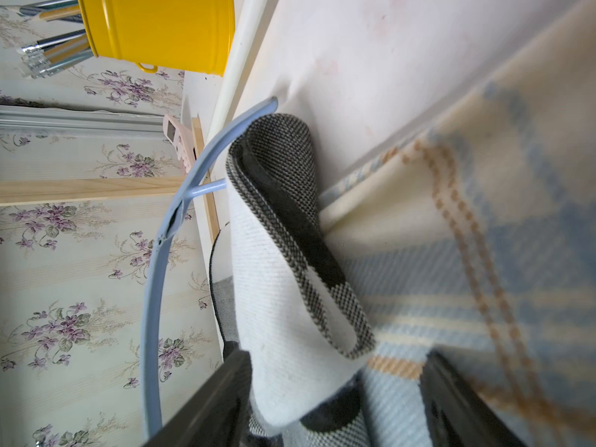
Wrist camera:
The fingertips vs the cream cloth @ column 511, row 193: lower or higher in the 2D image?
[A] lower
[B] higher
A
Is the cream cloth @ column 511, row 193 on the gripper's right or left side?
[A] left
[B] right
B
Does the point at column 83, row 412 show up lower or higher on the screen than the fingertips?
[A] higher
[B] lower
B
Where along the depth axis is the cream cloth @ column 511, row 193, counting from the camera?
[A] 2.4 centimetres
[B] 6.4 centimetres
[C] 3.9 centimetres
B
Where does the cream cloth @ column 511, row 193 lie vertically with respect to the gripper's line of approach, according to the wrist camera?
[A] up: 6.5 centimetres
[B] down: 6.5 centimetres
A
